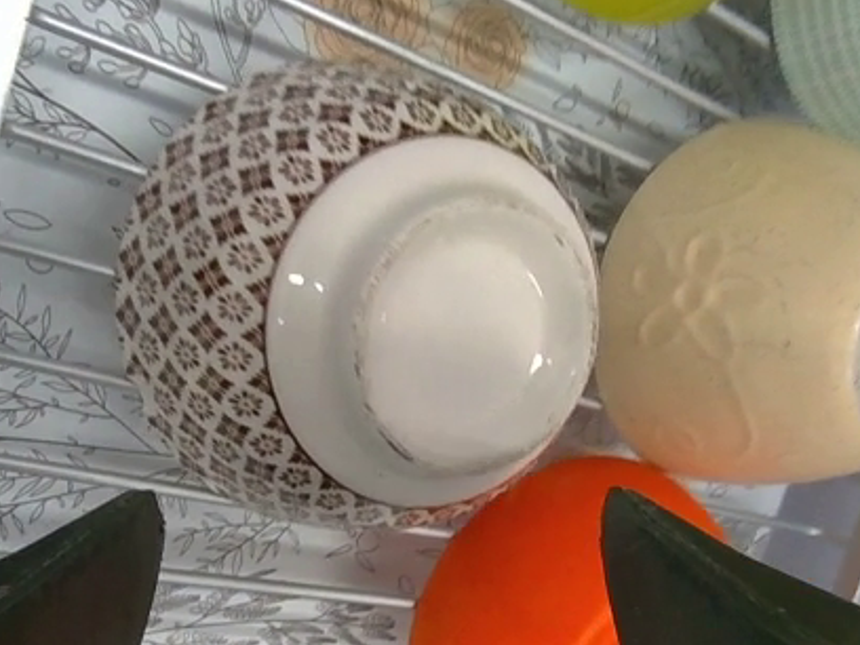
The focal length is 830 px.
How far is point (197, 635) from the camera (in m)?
0.262
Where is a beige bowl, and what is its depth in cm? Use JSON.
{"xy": [795, 287], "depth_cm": 20.0}
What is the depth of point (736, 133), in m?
0.231
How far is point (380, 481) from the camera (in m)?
0.164
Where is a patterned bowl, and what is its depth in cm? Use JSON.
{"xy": [355, 302], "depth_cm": 14.3}
